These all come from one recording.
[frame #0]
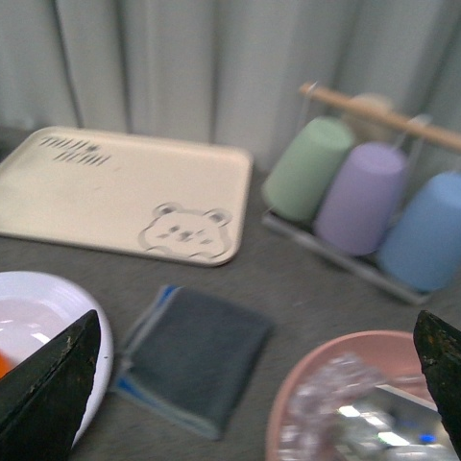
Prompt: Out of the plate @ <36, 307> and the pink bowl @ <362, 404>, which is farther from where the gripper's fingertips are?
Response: plate

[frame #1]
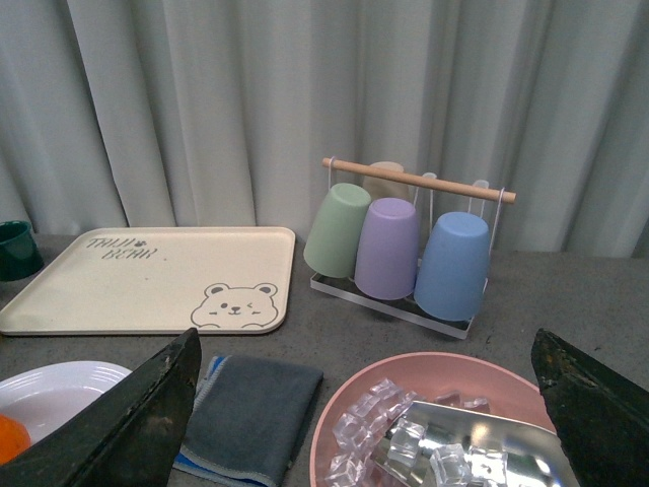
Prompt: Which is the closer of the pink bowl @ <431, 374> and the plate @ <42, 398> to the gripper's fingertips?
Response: pink bowl

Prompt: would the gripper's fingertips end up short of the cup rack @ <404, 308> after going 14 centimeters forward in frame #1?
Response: yes

